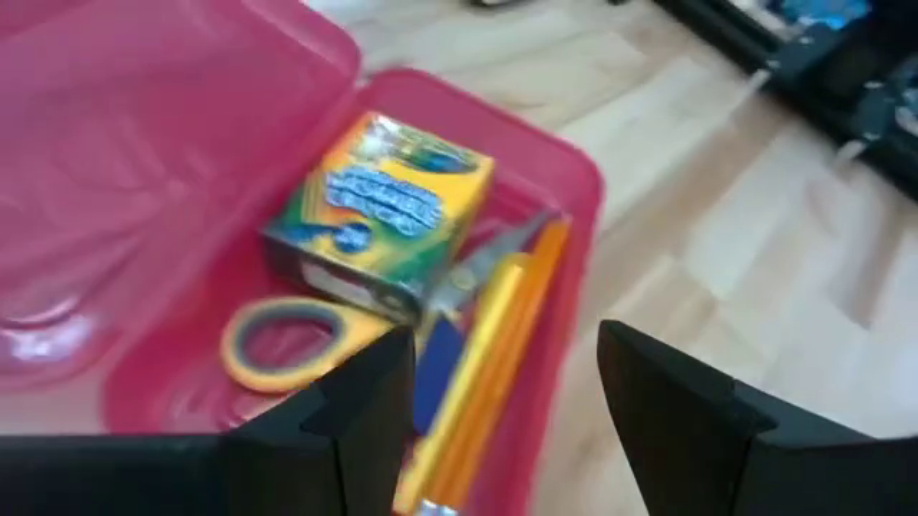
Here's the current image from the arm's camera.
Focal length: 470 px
gap between jaw tips and the green-and-yellow crayon box near (380, 208)? Answer in centimetres. -> 11.3 cm.
How does the arm need to move the fingertips, in the gripper frame, to reach the yellow-handled scissors near (289, 344)? Answer in centimetres. -> Left by 8.3 cm / down by 4.3 cm / forward by 7.3 cm.
gap between jaw tips and the yellow stick near (495, 323)? Answer in centimetres. -> 10.2 cm.
